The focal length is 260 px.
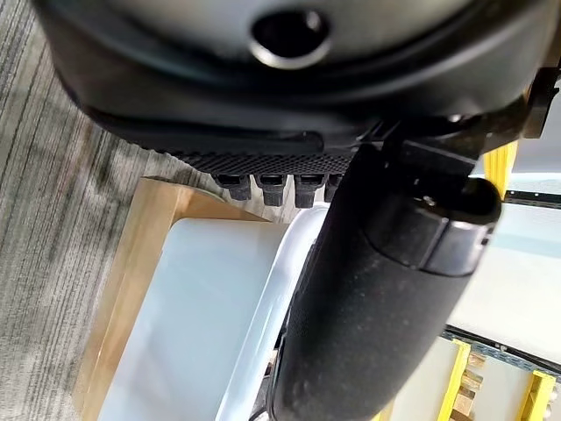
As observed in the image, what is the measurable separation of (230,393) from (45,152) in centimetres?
47.2

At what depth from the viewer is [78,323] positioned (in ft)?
1.696

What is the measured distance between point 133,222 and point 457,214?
1.915 feet

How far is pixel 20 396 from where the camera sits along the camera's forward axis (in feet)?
1.527

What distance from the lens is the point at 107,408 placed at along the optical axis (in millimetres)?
437

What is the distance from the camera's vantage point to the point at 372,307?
7.3 cm

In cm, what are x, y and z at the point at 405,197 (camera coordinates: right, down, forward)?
(2.6, -0.5, 6.2)

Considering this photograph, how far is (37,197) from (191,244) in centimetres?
27.5

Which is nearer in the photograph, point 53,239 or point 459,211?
point 459,211

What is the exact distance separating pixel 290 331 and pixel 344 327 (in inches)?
0.93

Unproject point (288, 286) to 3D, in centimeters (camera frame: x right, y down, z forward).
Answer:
(-0.5, 6.6, 27.1)

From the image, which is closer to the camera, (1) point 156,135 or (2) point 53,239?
(1) point 156,135

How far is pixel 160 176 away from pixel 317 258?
58.4cm

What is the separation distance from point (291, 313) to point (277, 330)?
195mm

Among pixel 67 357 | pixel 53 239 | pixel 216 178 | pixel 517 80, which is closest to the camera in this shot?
pixel 517 80

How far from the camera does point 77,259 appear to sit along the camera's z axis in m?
0.495

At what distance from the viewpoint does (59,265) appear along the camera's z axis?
475mm

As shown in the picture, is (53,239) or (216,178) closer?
(216,178)

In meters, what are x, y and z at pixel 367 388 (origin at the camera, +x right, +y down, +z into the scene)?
(0.023, 0.053, 0.085)

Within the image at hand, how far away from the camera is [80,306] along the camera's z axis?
20.22 inches

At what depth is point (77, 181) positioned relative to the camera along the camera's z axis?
472 mm

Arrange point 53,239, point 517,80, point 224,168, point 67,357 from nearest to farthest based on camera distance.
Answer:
1. point 517,80
2. point 224,168
3. point 53,239
4. point 67,357

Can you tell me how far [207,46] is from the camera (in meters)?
0.045
